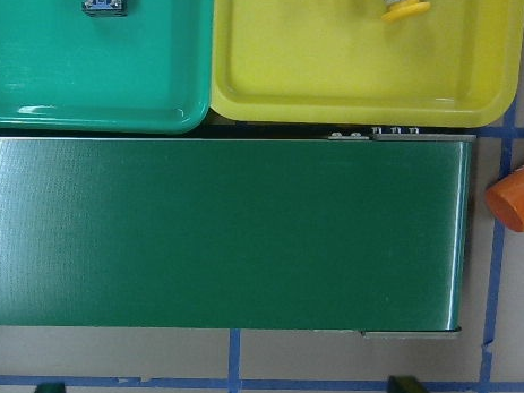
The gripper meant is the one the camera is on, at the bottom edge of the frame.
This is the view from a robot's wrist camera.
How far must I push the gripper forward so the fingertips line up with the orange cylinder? 11 in
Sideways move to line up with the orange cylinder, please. Right 11 in
